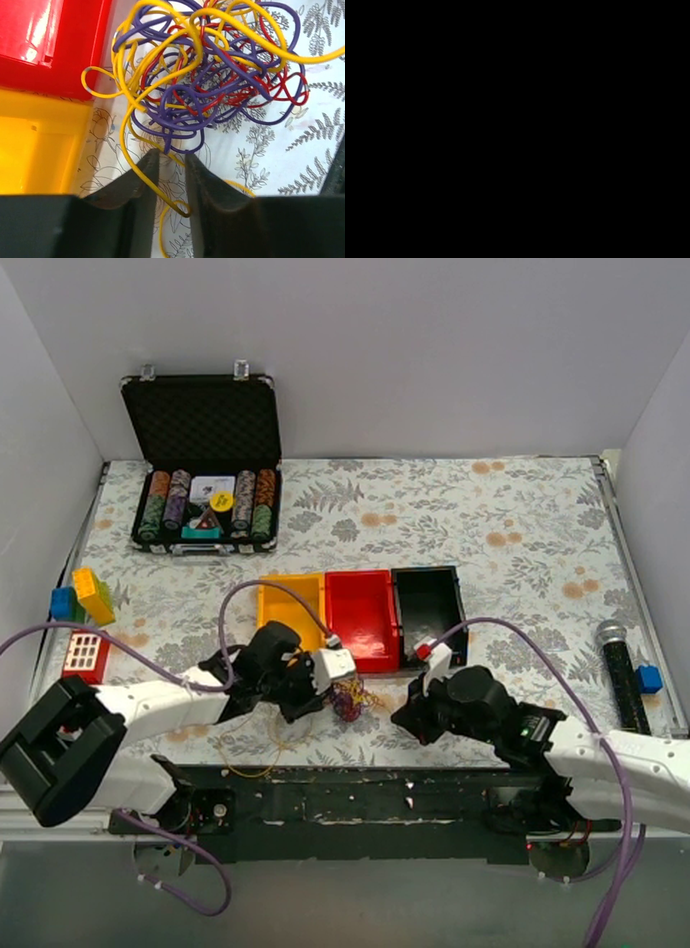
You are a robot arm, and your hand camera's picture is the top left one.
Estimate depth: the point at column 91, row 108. about 11.8 cm
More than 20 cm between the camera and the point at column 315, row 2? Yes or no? no
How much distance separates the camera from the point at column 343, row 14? about 14.7 cm
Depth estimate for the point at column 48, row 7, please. about 13.6 cm
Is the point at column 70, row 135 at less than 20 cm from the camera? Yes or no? yes
